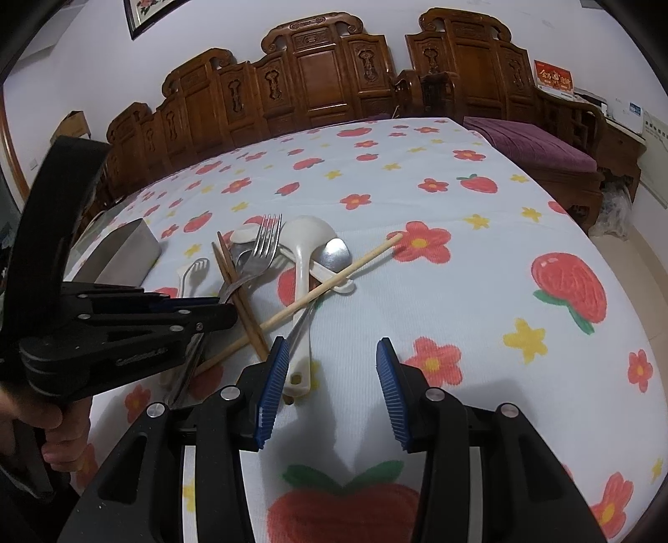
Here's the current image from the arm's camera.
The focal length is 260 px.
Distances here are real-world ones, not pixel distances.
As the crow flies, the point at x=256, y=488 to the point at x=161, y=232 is 40 centimeters.
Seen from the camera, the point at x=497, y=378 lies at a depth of 12 centimeters.
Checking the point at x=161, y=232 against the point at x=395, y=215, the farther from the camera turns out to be the point at x=161, y=232.
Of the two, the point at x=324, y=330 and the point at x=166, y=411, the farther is the point at x=324, y=330.
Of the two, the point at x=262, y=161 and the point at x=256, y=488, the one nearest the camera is the point at x=256, y=488.
